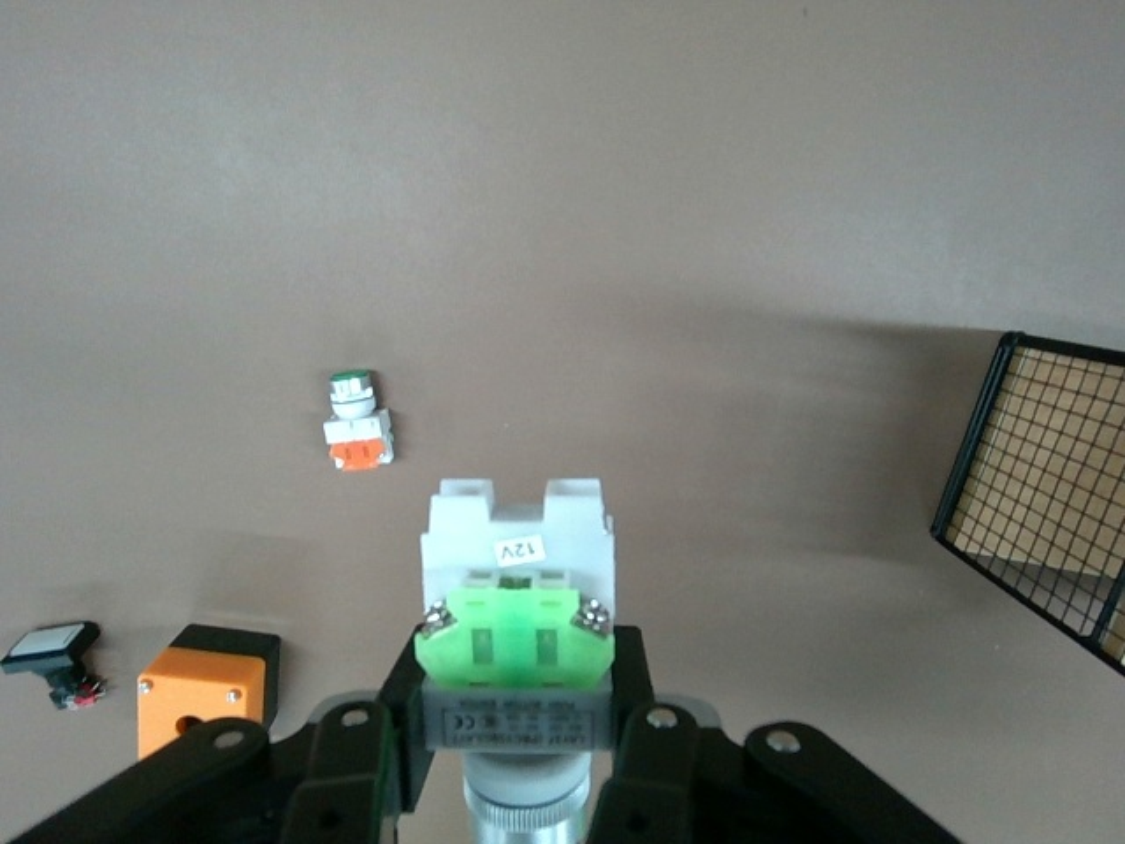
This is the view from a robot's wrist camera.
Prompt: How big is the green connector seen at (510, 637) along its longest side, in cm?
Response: around 3.7 cm

